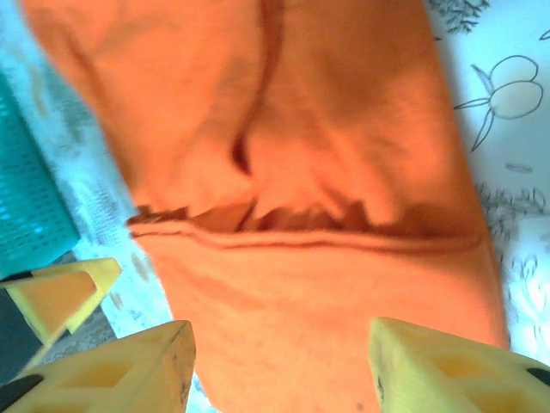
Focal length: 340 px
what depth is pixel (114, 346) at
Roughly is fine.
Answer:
0.07 m
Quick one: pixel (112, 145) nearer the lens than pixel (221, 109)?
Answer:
no
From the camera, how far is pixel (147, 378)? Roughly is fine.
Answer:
0.06 m
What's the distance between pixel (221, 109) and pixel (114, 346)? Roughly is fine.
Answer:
0.10 m
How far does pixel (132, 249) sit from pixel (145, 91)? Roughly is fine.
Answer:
0.22 m
